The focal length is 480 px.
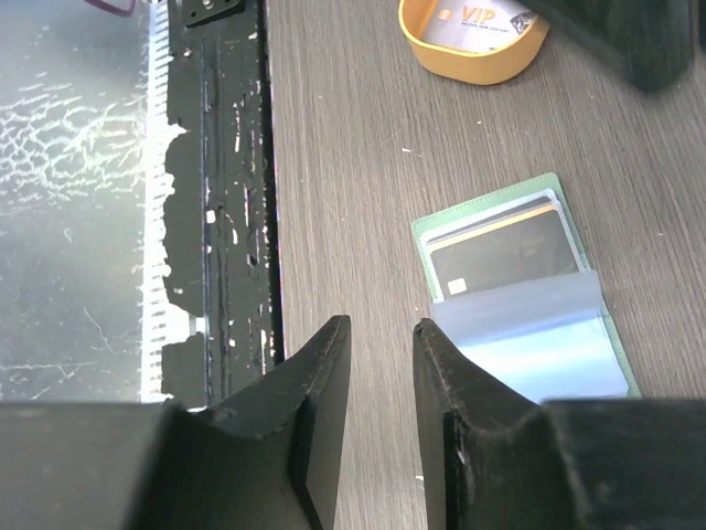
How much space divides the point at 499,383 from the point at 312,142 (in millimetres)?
342

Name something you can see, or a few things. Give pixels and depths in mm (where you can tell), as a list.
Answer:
- clear sleeve (527, 331)
- dark card (500, 260): 301 mm
- yellow dish (456, 64): 332 mm

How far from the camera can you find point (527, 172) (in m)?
0.32

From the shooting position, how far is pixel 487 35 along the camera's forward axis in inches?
13.86

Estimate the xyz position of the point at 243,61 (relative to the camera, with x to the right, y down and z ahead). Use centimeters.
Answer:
(-10.1, -19.0, 45.4)

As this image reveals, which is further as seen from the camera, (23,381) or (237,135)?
(23,381)

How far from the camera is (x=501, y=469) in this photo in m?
0.05

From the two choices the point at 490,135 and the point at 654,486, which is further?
the point at 490,135

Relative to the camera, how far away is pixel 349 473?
12.78 inches

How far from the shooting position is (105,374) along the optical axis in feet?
1.40

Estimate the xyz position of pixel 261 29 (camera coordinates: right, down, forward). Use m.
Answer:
(-0.085, -0.222, 0.458)

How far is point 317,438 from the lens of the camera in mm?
85

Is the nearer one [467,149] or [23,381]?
[467,149]

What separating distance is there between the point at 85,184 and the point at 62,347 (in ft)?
0.53

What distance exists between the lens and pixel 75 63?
0.55m

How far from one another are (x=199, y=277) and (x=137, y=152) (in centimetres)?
15.6

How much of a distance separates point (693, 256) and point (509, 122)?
15.0 cm

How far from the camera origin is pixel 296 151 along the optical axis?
1.331 ft
